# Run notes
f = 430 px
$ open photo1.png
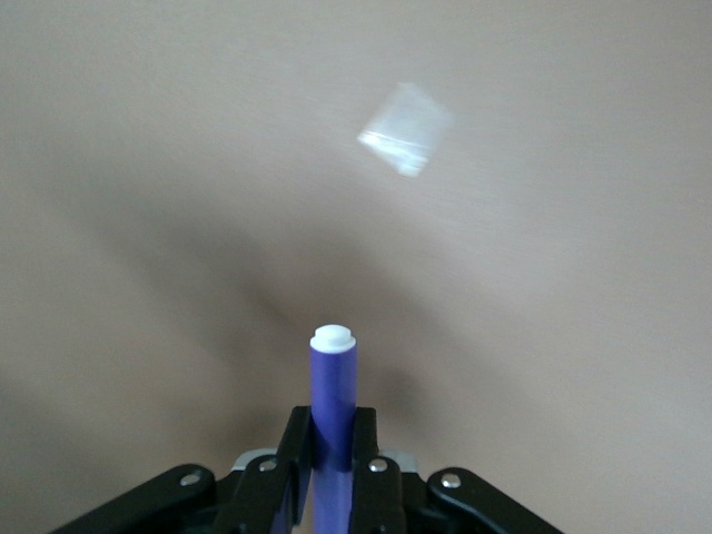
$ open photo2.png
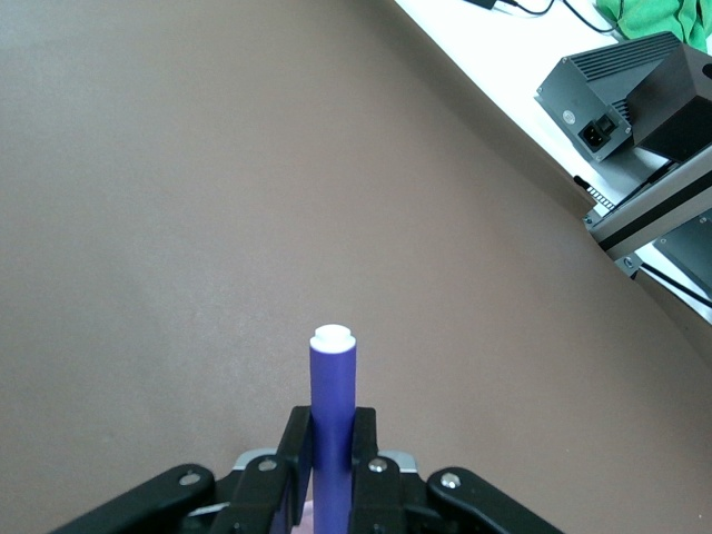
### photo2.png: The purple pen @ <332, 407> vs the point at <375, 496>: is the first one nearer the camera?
nope

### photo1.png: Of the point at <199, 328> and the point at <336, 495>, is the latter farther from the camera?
nope

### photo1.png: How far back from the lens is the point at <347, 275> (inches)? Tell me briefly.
Maybe 7.2 inches.

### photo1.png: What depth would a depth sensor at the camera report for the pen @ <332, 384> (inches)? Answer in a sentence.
Its depth is about 5.6 inches.

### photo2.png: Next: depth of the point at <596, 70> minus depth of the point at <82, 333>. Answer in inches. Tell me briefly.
8.3 inches.

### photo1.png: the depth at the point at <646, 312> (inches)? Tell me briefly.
Approximately 7.2 inches.

